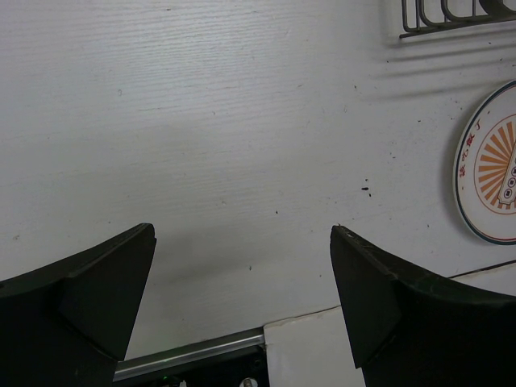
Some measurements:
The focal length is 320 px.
Operator: To move the cream plate at (484, 168) toward the frame edge it is already nearest, should the wrist yaw right or left?
Robot: left
Operator: Would rotating the camera to the right push the cream plate at (484, 168) further from the centre of view?
Robot: no
